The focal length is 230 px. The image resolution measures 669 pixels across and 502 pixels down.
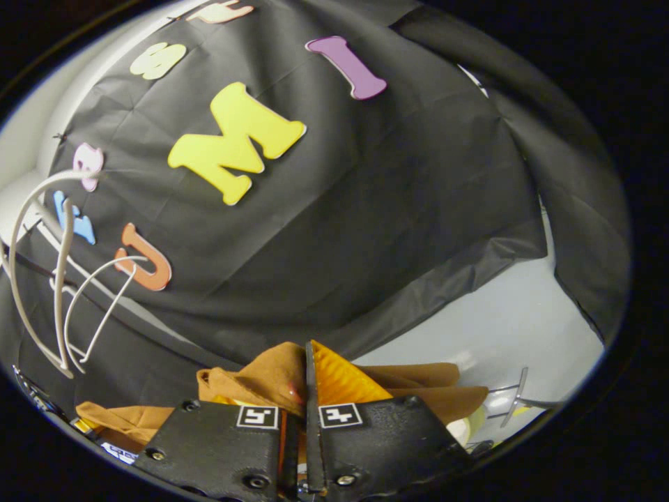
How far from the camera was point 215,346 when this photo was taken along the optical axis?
91.2cm

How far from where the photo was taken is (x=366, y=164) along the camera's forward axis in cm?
63.8

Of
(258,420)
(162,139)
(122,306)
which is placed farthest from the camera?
(122,306)

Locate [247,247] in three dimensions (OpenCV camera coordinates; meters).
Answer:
(-0.286, -0.015, 0.698)

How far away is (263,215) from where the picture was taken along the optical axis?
657 millimetres

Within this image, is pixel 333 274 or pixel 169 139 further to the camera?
pixel 333 274

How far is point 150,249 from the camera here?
0.625 m

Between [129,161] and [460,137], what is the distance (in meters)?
1.165

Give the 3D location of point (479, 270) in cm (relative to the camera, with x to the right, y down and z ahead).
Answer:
(71.7, 10.1, 93.2)

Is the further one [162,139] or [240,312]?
[240,312]

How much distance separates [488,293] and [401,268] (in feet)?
1.643

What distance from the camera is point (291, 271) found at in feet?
2.565

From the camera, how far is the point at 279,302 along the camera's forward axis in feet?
2.791

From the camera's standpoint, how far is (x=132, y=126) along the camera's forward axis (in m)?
0.404

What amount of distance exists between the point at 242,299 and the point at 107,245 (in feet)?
2.191

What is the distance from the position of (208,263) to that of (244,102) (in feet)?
2.050

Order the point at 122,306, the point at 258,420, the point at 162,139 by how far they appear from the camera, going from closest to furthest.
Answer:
the point at 258,420
the point at 162,139
the point at 122,306

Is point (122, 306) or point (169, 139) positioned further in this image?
point (122, 306)

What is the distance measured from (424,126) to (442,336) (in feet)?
3.261

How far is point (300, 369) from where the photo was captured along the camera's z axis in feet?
0.335

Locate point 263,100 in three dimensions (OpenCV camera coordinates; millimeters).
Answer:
(-180, -497, 486)

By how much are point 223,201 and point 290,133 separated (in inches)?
12.16

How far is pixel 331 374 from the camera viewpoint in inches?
3.71
